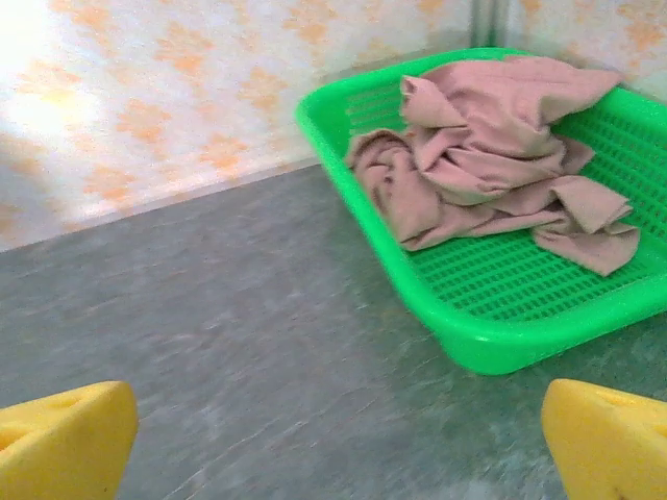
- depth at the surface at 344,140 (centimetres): 46.6
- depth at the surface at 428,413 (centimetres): 26.8
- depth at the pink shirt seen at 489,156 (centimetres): 34.3
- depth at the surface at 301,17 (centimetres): 44.2
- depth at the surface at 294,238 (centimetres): 42.4
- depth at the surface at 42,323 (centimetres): 38.6
